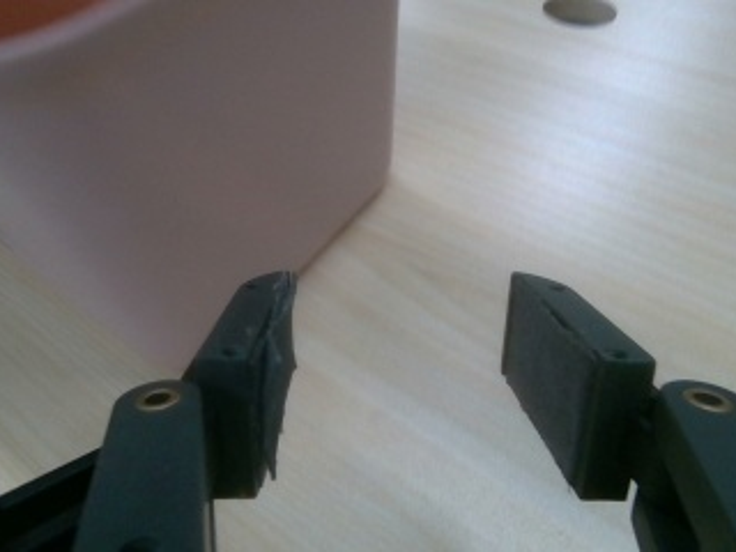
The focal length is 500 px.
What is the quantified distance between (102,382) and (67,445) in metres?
0.03

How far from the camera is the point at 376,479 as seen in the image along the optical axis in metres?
0.17

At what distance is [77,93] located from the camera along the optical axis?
0.320 ft

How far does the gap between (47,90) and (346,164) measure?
0.408ft

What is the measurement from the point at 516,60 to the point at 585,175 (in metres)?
0.11

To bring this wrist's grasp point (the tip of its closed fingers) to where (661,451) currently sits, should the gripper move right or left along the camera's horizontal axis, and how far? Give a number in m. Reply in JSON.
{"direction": "right", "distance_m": 0.033}

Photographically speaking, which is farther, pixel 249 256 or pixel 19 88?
pixel 249 256

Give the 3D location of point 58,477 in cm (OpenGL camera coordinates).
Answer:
(-3.9, -2.5, -6.1)

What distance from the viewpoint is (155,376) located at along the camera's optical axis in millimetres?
191

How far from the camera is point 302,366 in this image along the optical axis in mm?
193

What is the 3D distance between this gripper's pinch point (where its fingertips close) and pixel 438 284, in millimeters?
106

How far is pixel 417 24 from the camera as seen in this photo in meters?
0.35

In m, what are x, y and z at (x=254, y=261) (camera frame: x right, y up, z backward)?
(-0.042, 0.006, -0.185)

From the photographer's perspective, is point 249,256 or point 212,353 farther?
point 249,256

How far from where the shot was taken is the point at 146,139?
0.12m

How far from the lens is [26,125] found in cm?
10.2

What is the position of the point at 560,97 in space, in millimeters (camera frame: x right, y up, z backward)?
(113, 105, -296)

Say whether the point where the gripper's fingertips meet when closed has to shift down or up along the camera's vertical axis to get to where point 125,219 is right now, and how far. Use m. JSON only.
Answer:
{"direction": "up", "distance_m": 0.021}

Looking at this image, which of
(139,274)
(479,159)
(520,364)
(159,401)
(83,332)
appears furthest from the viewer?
(479,159)

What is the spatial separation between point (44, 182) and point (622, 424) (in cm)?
12.7

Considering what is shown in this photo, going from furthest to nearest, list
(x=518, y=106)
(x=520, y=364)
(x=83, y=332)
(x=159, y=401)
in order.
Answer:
(x=518, y=106) > (x=83, y=332) > (x=520, y=364) > (x=159, y=401)

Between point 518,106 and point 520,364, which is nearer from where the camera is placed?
point 520,364

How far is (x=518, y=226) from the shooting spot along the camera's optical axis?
23.5 cm

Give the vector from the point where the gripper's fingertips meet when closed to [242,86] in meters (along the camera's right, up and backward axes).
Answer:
(-0.039, 0.057, -0.019)

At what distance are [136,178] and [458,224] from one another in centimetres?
15.0

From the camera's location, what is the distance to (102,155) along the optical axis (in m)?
0.12

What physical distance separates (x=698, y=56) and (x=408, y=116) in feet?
0.63
